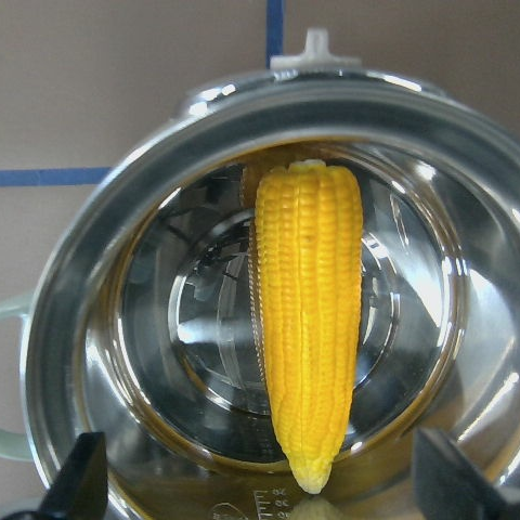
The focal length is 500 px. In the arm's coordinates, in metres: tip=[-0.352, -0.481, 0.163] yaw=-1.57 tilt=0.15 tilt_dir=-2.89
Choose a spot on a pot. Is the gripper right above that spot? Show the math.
Pot: pixel (138, 352)
Spot straight below the gripper: (229, 307)
Offset right in the picture: about -0.050 m
Offset up in the picture: about -0.016 m
Picture right, in the arm's axes = (cos(yaw), sin(yaw)) = (cos(-1.57), sin(-1.57)) = (0.001, -1.000)
Picture up, in the arm's axes = (-sin(yaw), cos(yaw)) = (1.000, 0.001)
Move = offset right * picture right + offset up * picture up = -0.050 * (0.001, -1.000) + (-0.016) * (1.000, 0.001) = (-0.016, 0.050) m
New position = tip + move = (-0.352, -0.481) + (-0.016, 0.050) = (-0.368, -0.431) m
Length of the move = sqrt((-0.016)^2 + 0.050^2) = 0.052 m
Lined up (within 0.02 m)? 0.052 >= 0.02, so no
